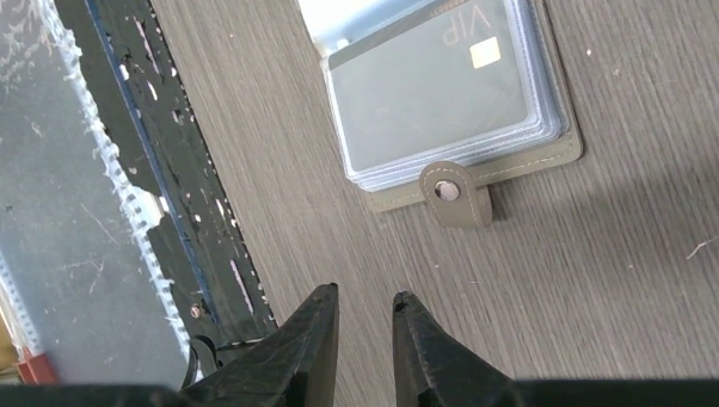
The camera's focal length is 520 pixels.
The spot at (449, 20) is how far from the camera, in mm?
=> 196 mm from the camera.
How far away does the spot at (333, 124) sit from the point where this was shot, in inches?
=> It's roughly 10.2 in from the lens.
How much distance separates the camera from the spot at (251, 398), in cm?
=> Roughly 7.2 cm from the viewpoint.
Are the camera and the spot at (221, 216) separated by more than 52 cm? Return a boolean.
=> False
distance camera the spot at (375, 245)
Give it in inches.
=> Close to 10.3 in.
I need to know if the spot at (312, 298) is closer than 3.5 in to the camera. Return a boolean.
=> False
